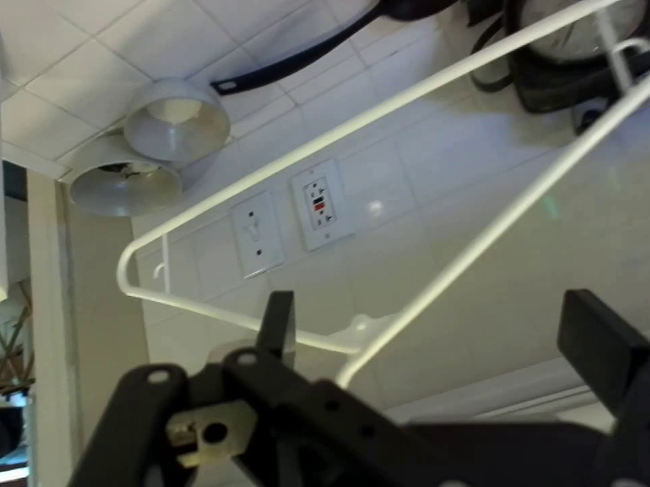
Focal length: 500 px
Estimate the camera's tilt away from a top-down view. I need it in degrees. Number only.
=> 69
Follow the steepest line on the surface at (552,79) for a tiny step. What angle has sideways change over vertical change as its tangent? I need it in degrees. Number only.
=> 5
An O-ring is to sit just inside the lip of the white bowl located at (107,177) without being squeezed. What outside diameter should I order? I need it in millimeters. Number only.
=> 135
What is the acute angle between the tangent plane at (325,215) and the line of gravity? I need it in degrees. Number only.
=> 0
